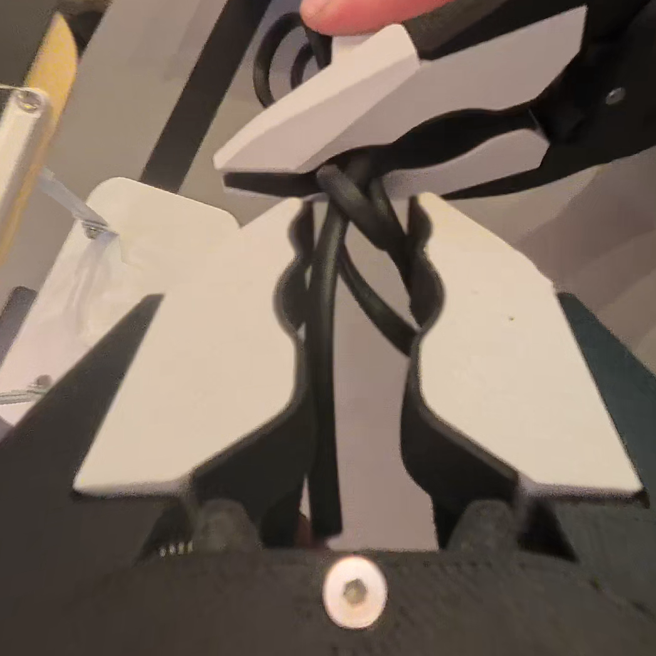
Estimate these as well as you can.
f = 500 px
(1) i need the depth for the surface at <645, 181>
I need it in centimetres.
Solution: It's about 32.9 cm away.
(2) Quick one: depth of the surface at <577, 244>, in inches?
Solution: 13.3 in or so.
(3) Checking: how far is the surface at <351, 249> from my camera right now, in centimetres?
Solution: Approximately 38.9 cm.
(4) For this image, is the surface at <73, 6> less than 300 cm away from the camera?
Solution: Yes.
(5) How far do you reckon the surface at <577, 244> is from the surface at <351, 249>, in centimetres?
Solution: About 16.5 cm.
